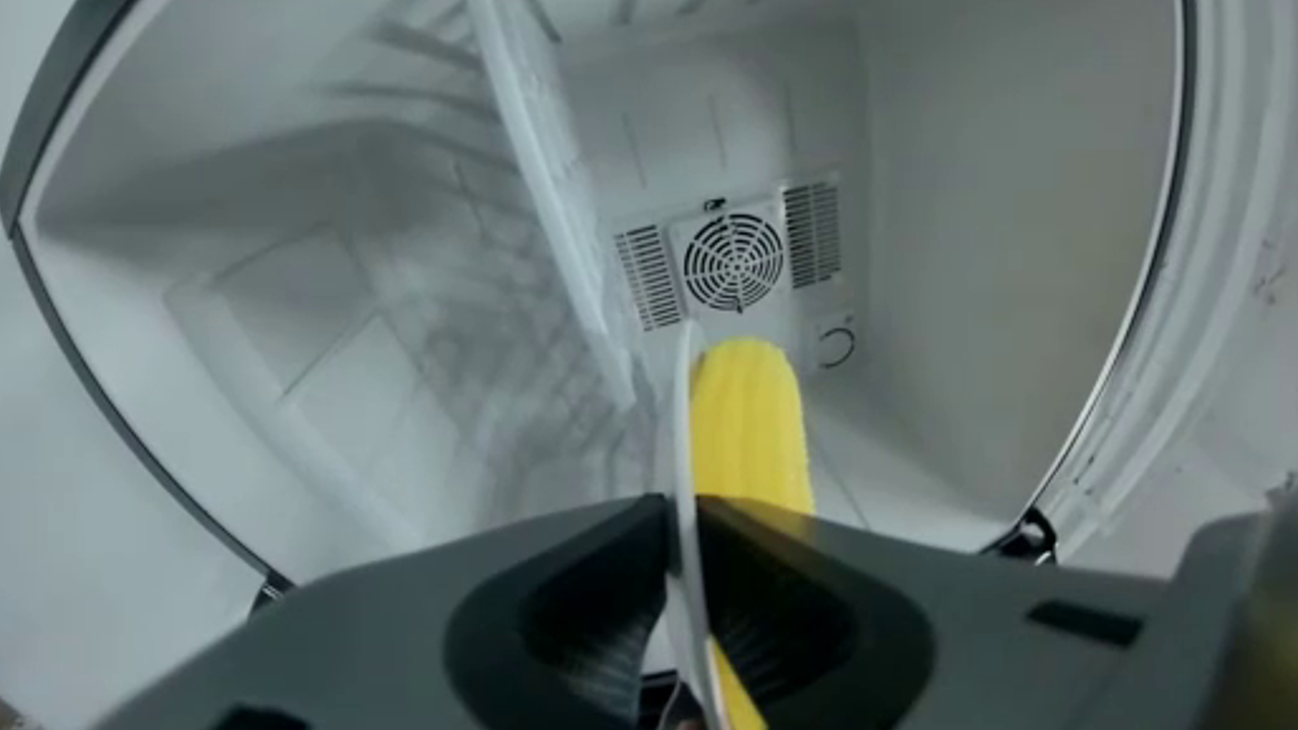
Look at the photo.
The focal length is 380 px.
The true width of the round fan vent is 81 millimetres.
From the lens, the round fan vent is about 286 millimetres away.
